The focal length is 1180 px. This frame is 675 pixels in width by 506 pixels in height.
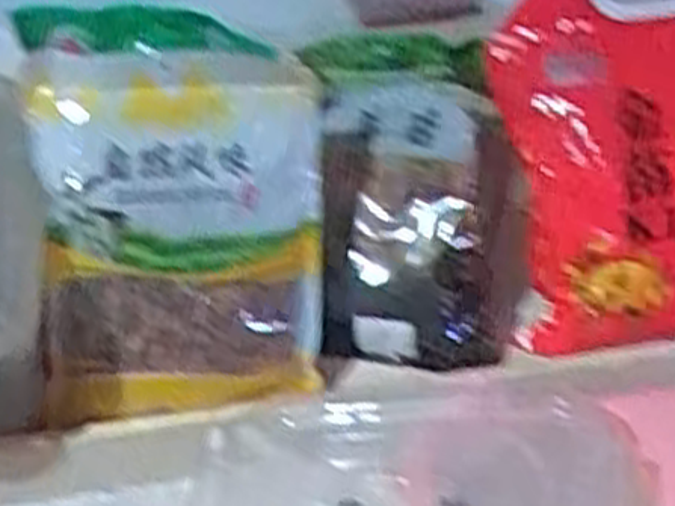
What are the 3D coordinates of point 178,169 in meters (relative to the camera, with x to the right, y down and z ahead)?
(-0.142, -0.074, 1.064)

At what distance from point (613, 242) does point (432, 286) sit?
18.0 centimetres

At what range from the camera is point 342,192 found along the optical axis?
45.01 inches

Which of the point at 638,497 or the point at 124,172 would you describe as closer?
the point at 638,497

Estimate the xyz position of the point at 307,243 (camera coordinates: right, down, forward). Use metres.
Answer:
(-0.028, -0.008, 1.090)

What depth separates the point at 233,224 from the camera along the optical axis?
1073 mm

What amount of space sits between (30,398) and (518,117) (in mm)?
521

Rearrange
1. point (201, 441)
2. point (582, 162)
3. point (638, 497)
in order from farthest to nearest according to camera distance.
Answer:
point (582, 162) → point (201, 441) → point (638, 497)

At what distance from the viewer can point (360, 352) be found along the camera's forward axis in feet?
3.701

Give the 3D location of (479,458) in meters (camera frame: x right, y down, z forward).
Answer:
(0.108, 0.157, 0.898)

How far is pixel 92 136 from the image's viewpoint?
3.467 feet

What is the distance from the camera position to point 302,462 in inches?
37.65

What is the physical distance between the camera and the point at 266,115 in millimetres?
1066

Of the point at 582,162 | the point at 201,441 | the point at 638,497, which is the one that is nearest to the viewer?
the point at 638,497

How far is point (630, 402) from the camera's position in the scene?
94.8 cm

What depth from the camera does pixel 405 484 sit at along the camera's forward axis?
2.974ft

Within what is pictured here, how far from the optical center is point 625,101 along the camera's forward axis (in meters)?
1.075

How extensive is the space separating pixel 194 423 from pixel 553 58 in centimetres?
46.5

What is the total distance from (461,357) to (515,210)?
0.499 feet

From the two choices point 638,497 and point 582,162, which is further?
point 582,162

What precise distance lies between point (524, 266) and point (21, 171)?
474mm

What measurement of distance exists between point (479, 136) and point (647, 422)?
0.333 meters

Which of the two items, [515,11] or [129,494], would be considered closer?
[129,494]
